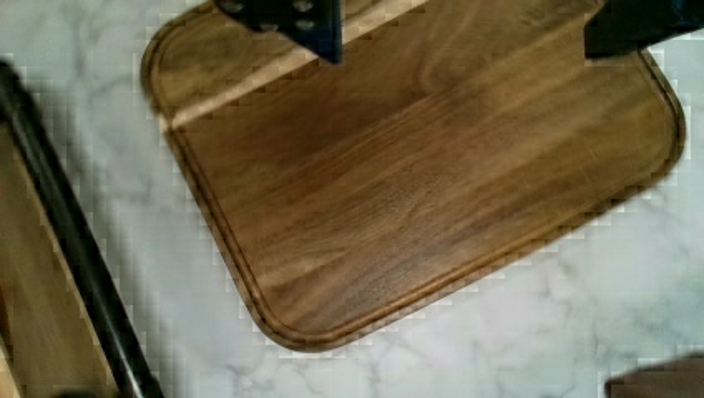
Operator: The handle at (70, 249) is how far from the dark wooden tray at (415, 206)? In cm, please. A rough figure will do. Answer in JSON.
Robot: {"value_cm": 25}
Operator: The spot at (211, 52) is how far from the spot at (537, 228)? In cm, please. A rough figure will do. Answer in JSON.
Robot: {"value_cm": 31}
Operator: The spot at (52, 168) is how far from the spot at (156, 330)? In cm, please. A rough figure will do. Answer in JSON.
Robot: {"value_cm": 15}
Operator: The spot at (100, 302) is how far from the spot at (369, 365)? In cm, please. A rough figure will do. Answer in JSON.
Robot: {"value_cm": 20}
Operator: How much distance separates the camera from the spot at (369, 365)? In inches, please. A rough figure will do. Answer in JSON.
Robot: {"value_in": 16}
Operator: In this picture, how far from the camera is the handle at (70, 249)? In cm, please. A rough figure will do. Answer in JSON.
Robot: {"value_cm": 34}
